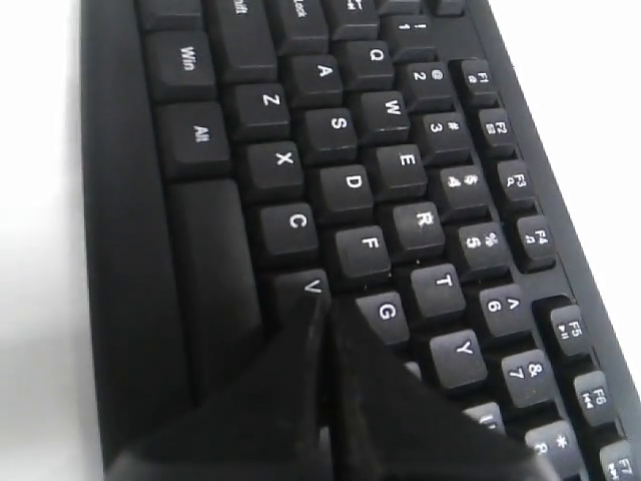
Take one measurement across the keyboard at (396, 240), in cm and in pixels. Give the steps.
Physical size ≈ 14.8 cm
Opposite edges: (87, 240), (578, 240)
Size in pixels = 578 - 87 = 491 px
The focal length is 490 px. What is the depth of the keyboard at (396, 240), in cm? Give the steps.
Distance from the camera = focal length * physical size / size in pixels = 490 * 14.8 / 491 = 14.8 cm
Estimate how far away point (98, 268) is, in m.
0.125
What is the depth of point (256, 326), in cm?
12.4
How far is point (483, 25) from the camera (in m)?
0.184
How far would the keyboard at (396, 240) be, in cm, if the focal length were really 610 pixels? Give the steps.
Distance from the camera = focal length * physical size / size in pixels = 610 * 14.8 / 491 = 18.4 cm
